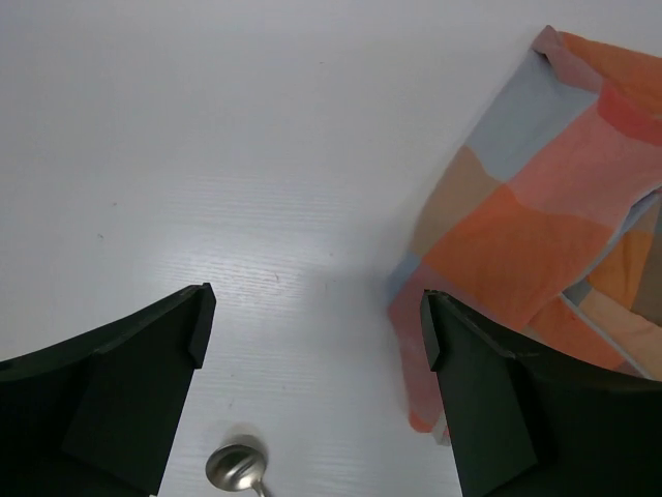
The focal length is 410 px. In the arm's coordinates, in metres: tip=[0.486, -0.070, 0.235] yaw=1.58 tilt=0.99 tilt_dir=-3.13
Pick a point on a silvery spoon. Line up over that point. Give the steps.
Silvery spoon: at (236, 466)
Spot straight below the gripper: (329, 296)
Offset right in the image ≈ -0.077 m
Offset up in the image ≈ -0.144 m
Image right, in the arm's axes = (cos(yaw), sin(yaw)) = (cos(1.58), sin(1.58)) = (-0.009, 1.000)
Image up, in the arm's axes = (-sin(yaw), cos(yaw)) = (-1.000, -0.009)
Move = offset right × image right + offset up × image up = -0.077 × (-0.009, 1.000) + (-0.144) × (-1.000, -0.009) = (0.145, -0.076) m
Goal = tip + move = (0.486, -0.070) + (0.145, -0.076) = (0.631, -0.146) m
Length of the move = √(0.145² + (-0.076)²) = 0.164 m
Lined up before moving (within 0.02 m)? 0.164 ≥ 0.02, so no
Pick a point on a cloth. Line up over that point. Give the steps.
Cloth: at (538, 207)
Spot straight below the gripper: (329, 296)
Offset right in the image ≈ 0.178 m
Offset up in the image ≈ 0.074 m
Image right, in the arm's axes = (cos(yaw), sin(yaw)) = (cos(1.58), sin(1.58)) = (-0.009, 1.000)
Image up, in the arm's axes = (-sin(yaw), cos(yaw)) = (-1.000, -0.009)
Move = offset right × image right + offset up × image up = 0.178 × (-0.009, 1.000) + 0.074 × (-1.000, -0.009) = (-0.076, 0.177) m
Goal = tip + move = (0.486, -0.070) + (-0.076, 0.177) = (0.410, 0.107) m
Length of the move = √((-0.076)² + 0.177²) = 0.193 m
Lined up before moving (within 0.02 m)? 0.193 ≥ 0.02, so no
